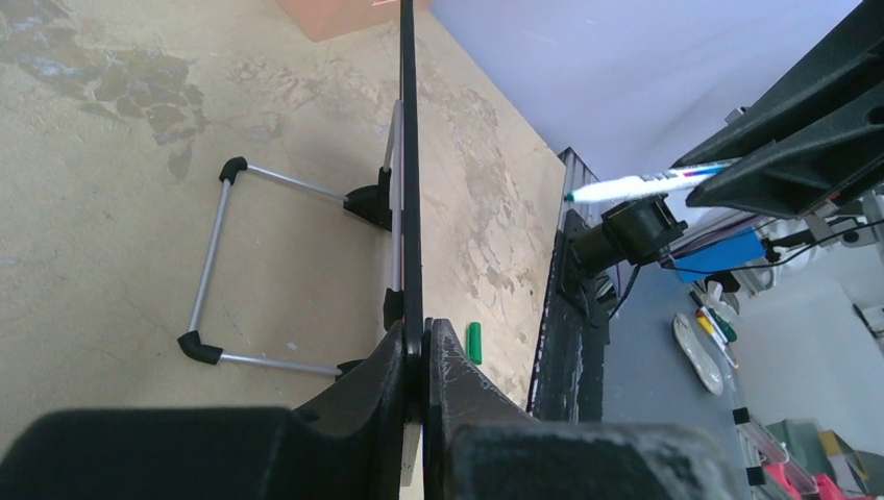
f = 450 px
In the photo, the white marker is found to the right of the gripper.
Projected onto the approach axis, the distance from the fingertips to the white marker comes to 6.9 cm.
